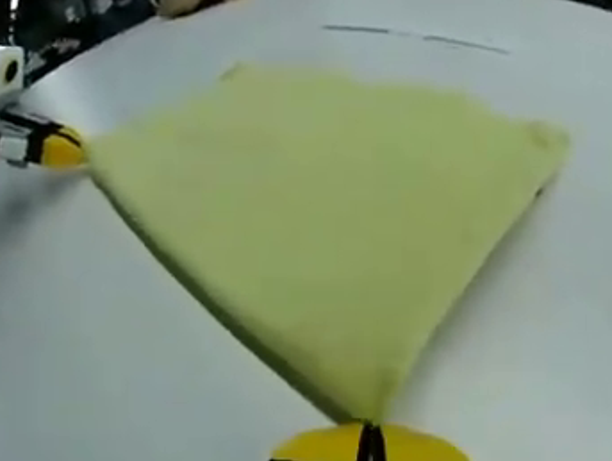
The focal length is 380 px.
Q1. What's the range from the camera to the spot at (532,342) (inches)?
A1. About 5 inches from the camera.

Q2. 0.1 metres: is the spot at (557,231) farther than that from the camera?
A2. Yes.

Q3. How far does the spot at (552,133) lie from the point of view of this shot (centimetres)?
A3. 22 centimetres.

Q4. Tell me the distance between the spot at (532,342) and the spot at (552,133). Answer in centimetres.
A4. Close to 17 centimetres.

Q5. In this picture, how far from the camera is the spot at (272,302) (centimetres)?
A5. Depth: 16 centimetres.

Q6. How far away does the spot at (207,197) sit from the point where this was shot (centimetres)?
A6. Around 23 centimetres.

